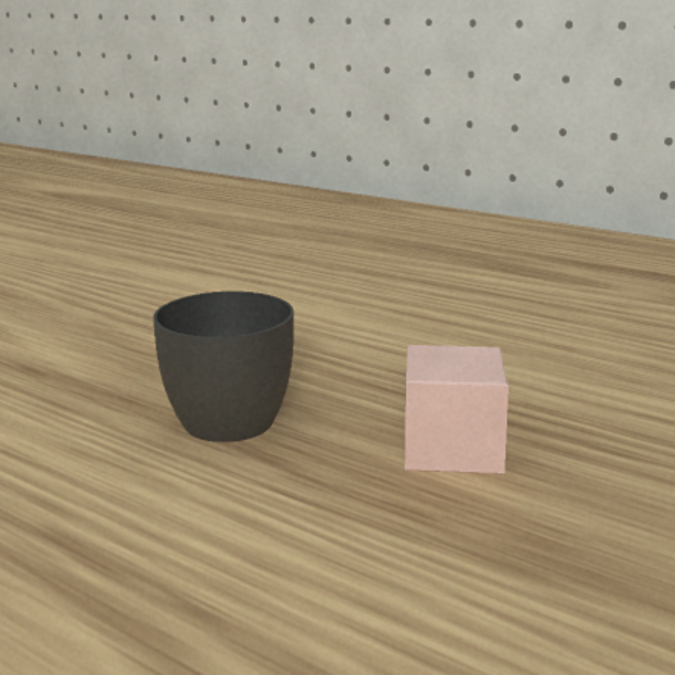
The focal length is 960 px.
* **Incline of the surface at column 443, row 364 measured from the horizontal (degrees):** 0
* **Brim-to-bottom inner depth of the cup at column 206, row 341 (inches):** 2.1
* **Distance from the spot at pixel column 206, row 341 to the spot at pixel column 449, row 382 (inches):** 4.3
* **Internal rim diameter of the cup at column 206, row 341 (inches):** 2.5
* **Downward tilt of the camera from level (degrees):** 21
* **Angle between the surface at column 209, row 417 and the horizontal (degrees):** 72
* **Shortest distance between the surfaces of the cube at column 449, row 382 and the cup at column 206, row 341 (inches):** 2.2
